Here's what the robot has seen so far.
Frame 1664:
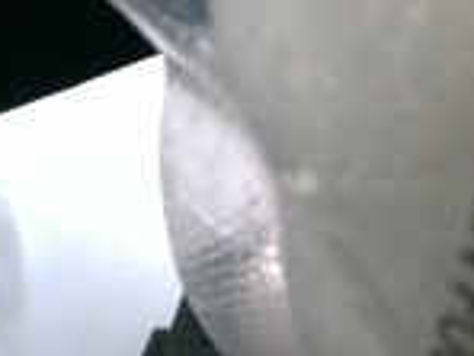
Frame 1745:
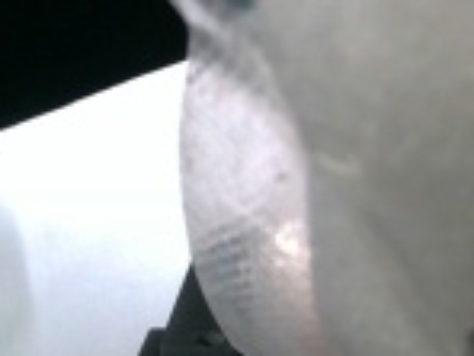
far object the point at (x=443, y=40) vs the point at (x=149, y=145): point at (x=149, y=145)
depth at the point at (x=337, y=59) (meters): 0.05
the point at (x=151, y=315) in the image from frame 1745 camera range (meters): 0.27
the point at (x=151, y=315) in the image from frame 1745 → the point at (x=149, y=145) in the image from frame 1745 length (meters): 0.11
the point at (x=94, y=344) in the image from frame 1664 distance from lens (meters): 0.26
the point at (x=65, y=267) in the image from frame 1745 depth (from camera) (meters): 0.31
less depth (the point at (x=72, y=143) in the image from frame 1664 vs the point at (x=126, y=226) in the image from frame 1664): point at (x=126, y=226) in the image from frame 1664
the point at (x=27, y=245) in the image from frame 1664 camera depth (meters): 0.31
